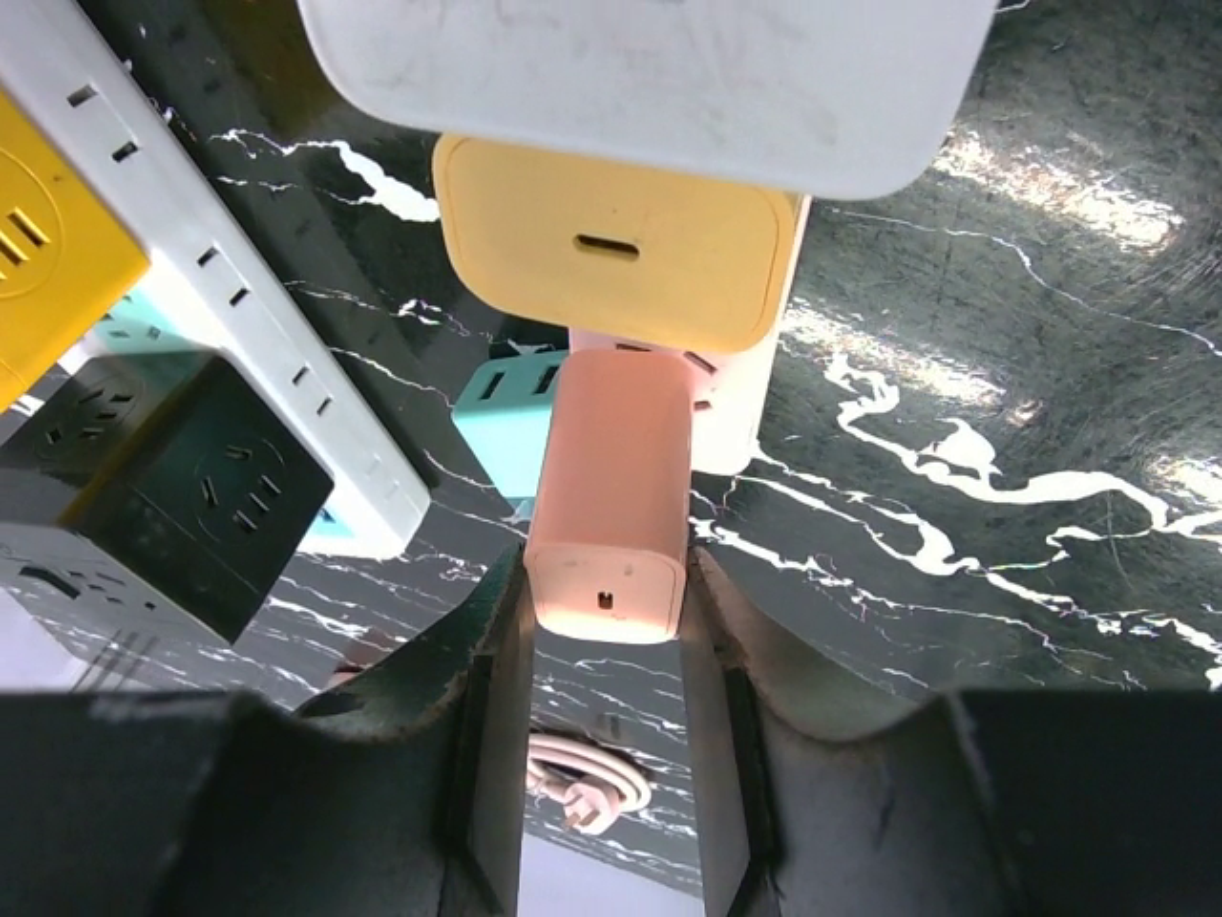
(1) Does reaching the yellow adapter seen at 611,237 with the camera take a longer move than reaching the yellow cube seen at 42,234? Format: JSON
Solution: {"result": "no"}
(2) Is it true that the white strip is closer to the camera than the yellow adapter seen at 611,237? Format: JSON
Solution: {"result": "no"}
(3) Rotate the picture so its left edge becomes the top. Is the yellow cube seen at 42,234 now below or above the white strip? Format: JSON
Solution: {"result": "above"}
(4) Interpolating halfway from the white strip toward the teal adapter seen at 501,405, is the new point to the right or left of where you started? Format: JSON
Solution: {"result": "right"}
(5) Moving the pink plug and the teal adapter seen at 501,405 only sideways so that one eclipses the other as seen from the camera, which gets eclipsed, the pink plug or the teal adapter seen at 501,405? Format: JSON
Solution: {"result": "the teal adapter"}
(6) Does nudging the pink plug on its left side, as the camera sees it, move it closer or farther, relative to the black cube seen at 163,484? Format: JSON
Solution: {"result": "farther"}
